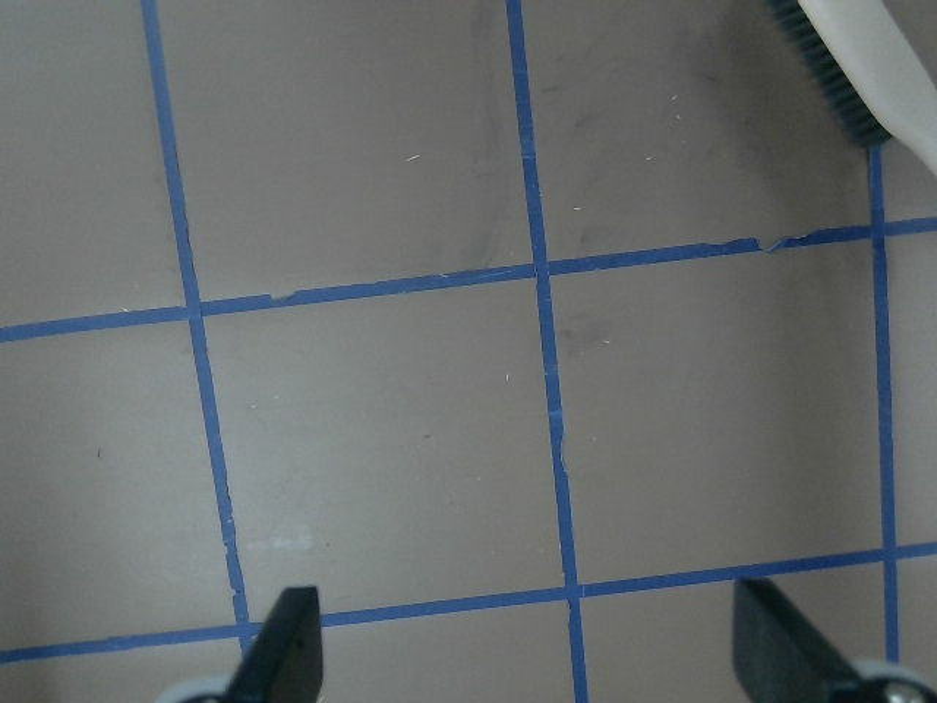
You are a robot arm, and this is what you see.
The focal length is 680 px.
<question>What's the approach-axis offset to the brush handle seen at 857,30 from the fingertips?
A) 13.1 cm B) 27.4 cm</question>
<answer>B</answer>
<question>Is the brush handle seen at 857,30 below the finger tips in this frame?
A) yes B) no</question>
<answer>B</answer>
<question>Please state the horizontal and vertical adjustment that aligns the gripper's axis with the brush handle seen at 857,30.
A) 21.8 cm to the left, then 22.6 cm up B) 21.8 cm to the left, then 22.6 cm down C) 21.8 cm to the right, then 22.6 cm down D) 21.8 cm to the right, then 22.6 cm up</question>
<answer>D</answer>
